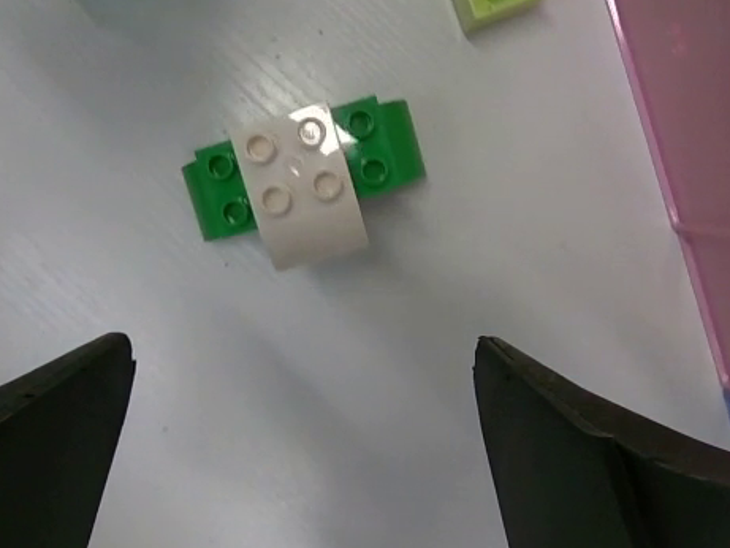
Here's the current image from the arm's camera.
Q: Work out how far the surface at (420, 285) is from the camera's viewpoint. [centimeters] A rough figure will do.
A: about 27 centimeters
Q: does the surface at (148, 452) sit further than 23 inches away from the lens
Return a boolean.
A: false
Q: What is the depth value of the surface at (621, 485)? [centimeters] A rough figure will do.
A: about 8 centimeters
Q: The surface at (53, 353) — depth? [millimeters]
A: about 266 millimeters
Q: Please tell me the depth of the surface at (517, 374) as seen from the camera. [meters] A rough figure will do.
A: about 0.12 meters
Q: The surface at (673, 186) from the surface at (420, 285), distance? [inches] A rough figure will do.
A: about 4 inches
